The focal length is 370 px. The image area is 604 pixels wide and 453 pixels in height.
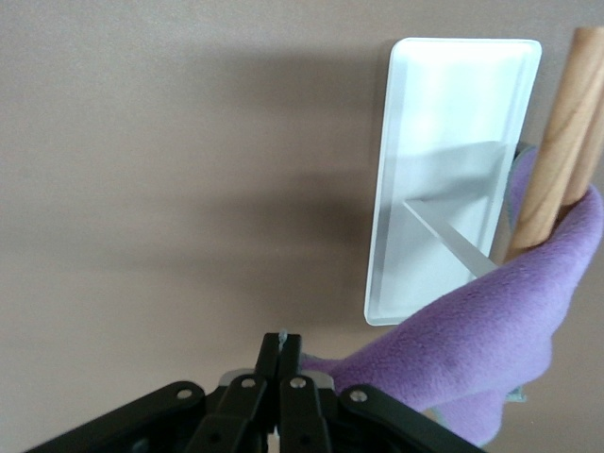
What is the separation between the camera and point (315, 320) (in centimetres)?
34.5

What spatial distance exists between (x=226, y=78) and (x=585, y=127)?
0.205 m

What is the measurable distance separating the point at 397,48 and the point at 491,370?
0.205 m

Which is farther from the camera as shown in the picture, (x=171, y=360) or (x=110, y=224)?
(x=171, y=360)

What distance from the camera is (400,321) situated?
0.351 metres

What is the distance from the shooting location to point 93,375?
34.5cm

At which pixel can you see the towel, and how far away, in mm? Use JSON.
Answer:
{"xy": [491, 329], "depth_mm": 152}

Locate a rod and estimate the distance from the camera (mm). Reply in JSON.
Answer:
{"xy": [557, 142], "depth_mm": 153}

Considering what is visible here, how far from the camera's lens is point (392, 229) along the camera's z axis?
12.20 inches

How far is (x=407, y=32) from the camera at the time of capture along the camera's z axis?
24.8 centimetres

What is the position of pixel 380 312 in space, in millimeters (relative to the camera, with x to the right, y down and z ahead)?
(71, 77, 342)

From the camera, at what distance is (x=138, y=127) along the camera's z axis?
10.08 inches

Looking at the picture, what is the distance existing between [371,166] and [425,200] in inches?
2.20

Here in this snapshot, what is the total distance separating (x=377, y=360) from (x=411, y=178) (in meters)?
0.180

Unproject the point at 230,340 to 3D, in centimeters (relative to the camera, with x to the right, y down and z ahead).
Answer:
(-7.0, 10.4, 34.5)

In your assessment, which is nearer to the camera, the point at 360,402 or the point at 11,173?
the point at 360,402

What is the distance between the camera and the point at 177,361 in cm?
34.9

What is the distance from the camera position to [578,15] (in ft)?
0.834

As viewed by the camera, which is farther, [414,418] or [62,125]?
[62,125]
